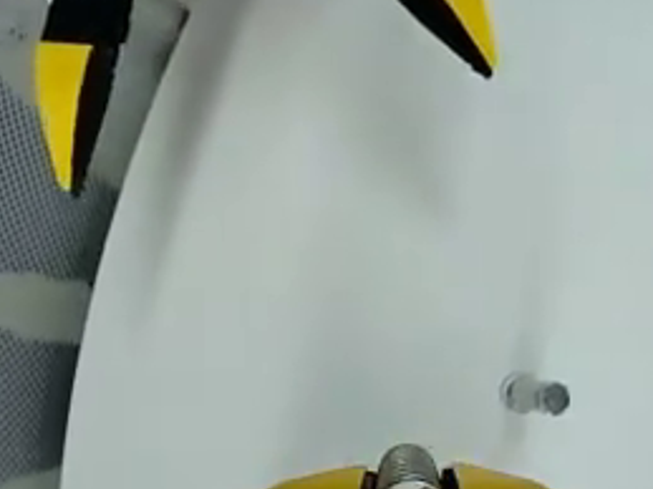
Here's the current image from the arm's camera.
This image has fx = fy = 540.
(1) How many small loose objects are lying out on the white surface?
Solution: There is one small object lying on the white surface.
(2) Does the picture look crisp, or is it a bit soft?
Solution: The picture is a bit soft, with little fine detail.
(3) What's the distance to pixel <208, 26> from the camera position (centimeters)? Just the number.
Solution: 28.5
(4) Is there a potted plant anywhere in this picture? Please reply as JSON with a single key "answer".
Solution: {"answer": "no"}
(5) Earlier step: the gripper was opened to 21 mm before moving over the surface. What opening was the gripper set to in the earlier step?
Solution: The gripper was opened to 21 mm.
